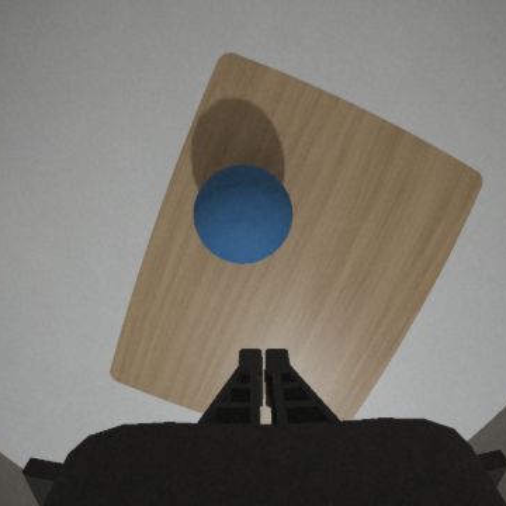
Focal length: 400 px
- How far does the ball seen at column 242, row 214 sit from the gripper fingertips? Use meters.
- 0.120 meters
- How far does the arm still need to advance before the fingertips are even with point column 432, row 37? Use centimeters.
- 18.1 centimeters
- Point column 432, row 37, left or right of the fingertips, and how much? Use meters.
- Right 0.137 meters
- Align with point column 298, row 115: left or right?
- Right
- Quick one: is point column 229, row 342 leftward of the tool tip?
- Yes
